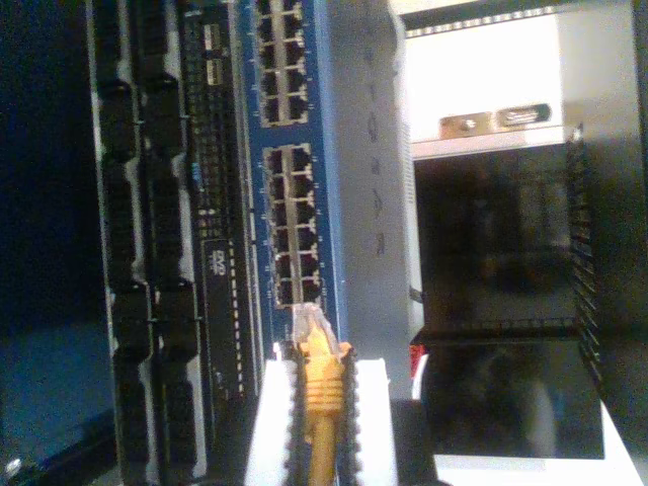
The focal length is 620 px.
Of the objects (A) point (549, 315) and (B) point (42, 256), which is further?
(A) point (549, 315)

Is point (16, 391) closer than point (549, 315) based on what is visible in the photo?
Yes

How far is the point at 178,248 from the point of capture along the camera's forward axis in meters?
0.337

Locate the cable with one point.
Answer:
[323,389]

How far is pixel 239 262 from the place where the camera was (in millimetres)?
331

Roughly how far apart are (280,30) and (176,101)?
69mm

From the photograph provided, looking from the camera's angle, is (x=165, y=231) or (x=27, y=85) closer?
(x=165, y=231)

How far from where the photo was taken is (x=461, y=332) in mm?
1027

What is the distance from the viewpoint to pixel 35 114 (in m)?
0.440

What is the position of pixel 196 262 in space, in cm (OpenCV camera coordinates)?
(-7.4, 1.2, 33.8)

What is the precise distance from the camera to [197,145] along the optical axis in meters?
0.336

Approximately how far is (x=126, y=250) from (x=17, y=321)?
135 millimetres

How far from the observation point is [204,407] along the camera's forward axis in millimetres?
338

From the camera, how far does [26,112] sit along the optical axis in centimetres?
43.3

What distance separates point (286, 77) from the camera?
0.333 metres

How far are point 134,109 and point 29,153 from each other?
13.6 centimetres

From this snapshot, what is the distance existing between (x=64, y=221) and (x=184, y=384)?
20.2cm

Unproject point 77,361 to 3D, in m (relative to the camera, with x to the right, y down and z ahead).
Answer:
(-0.197, 0.094, 0.482)

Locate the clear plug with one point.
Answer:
(309, 326)
